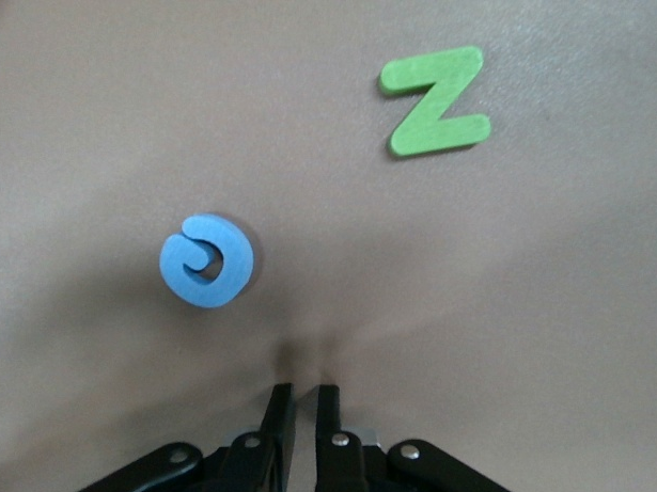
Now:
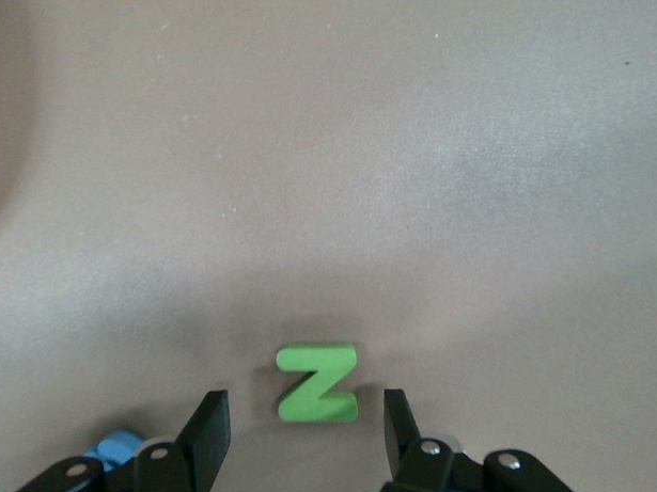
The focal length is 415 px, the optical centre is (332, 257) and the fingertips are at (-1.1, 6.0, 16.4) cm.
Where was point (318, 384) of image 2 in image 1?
[437, 100]
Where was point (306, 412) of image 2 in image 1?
[425, 138]
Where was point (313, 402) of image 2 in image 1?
[433, 124]
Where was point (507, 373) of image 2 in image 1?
out of view
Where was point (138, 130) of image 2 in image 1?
out of view
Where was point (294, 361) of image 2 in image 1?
[404, 74]
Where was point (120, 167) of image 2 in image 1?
out of view
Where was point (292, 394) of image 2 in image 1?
[406, 119]
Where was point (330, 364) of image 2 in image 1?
[450, 70]
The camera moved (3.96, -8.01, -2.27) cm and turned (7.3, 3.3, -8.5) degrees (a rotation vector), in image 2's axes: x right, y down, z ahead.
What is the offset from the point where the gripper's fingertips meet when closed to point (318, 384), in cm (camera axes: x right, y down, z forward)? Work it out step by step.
Match in image 1: (437, 100)
Lens distortion: small
With the camera's turn undone = (437, 100) rotated by (-7.3, -3.3, 8.5) degrees = (426, 174)
Shift in y = 174 - 384 = -210 px
Pixels from centre = 174 - 257 = -83 px
Depth = (focal length * move down - pixels from centre * move ahead) / shift = (415 * (-8.01) - (-83) * (-2.27)) / (-210) = (-3324.15 - 188.41) / (-210) = -3512.56 / (-210) = 16.7 cm
Right of the camera = (x - centre x) * depth / focal length = (318 - 332) * 16.7 / 415 = -0.6 cm
Down from the camera = (y - centre y) * depth / focal length = (384 - 257) * 16.7 / 415 = 5.1 cm
Offset = (right, down, depth) - fingertips = (-0.6, 5.1, 16.7) - (-1.1, 6.0, 16.4) = (0.5, -0.9, 0.3) cm
Would closing now pinch that exact spot? yes
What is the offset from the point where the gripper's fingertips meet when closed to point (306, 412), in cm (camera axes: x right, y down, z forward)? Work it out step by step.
Match in image 1: (425, 138)
Lens distortion: small
With the camera's turn undone = (425, 138) rotated by (-7.3, -3.3, 8.5) degrees = (410, 207)
Shift in y = 207 - 412 = -205 px
Pixels from centre = 207 - 257 = -50 px
Depth = (focal length * move down - pixels from centre * move ahead) / shift = (415 * (-8.01) - (-50) * (-2.27)) / (-205) = (-3324.15 - 113.5) / (-205) = -3437.65 / (-205) = 16.8 cm
Right of the camera = (x - centre x) * depth / focal length = (306 - 332) * 16.8 / 415 = -1.1 cm
Down from the camera = (y - centre y) * depth / focal length = (412 - 257) * 16.8 / 415 = 6.3 cm
Offset = (right, down, depth) - fingertips = (-1.1, 6.3, 16.8) - (-1.1, 6.0, 16.4) = (0.0, 0.3, 0.4) cm
Would closing now pinch that exact spot? yes
